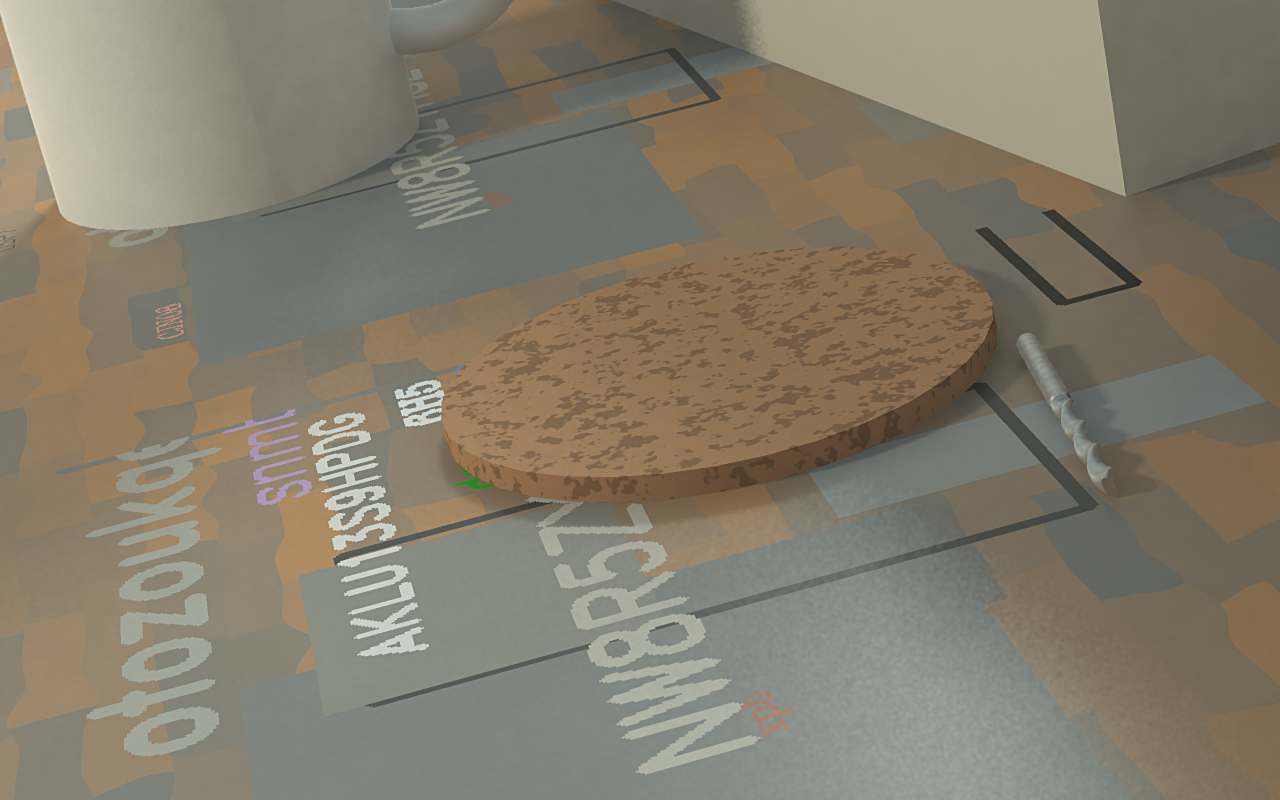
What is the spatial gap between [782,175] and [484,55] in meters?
0.148

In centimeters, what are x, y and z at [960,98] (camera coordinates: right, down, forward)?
(5.9, -5.6, 50.4)

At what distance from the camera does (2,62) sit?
2.414 ft

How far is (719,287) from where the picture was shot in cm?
44.6

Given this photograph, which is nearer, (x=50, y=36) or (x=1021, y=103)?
(x=1021, y=103)

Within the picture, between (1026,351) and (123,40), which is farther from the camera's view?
(123,40)

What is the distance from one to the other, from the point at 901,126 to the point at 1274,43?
8.2cm

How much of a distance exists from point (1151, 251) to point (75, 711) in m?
0.184

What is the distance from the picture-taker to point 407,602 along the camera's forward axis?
0.369m

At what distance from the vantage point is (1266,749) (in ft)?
0.955

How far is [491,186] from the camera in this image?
53.8 centimetres

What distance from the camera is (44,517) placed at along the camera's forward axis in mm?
425

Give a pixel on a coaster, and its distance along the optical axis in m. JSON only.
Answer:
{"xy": [719, 374], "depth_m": 0.411}

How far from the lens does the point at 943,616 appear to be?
1.095 ft

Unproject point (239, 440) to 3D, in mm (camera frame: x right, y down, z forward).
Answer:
(-65, 7, 438)

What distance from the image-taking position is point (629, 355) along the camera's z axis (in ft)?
1.398

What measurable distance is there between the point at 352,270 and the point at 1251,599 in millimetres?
229
